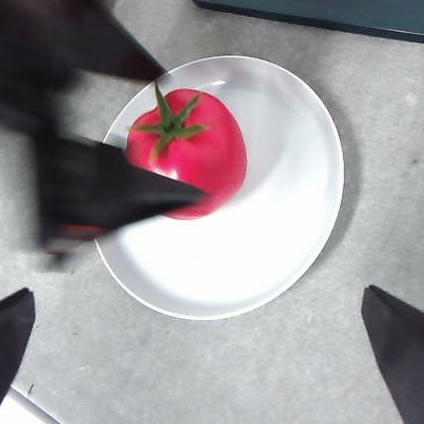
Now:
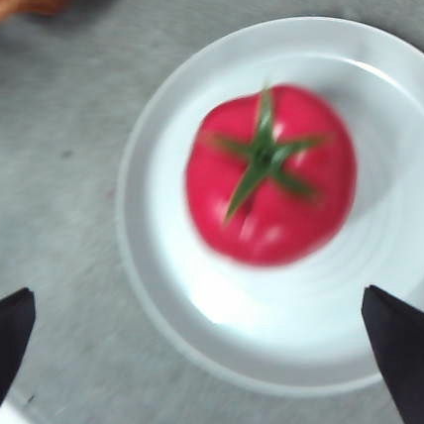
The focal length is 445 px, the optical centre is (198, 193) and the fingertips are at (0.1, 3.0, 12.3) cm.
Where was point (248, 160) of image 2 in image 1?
[160, 132]
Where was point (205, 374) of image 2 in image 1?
[167, 333]
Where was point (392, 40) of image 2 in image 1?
[256, 60]
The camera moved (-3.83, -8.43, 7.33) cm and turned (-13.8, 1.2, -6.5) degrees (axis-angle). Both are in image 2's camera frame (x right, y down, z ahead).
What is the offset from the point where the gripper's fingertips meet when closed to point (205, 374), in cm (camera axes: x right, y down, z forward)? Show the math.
In image 1: (167, 333)
Lens distortion: small
Corrected for the turn = (167, 333) rotated by (13.8, -1.2, 6.5) degrees = (150, 217)
Disparity in y = 217 - 374 = -157 px
Pixels from centre = 217 - 193 = 24 px
Depth = (focal length * move down - pixels from centre * move ahead) / disparity = (445 * (-8.43) - 24 * 7.33) / (-157) = (-3751.35 - 175.92) / (-157) = -3927.27 / (-157) = 25.0 cm
Right of the camera = (x - centre x) * depth / focal length = (205 - 198) * 25.0 / 445 = 0.4 cm
Down from the camera = (y - centre y) * depth / focal length = (374 - 193) * 25.0 / 445 = 10.2 cm
From the fingertips = (right, down, depth) - fingertips = (0.4, 10.2, 25.0) - (0.1, 3.0, 12.3) = (0.3, 7.2, 12.7) cm
Would closing now pinch that exact spot? no
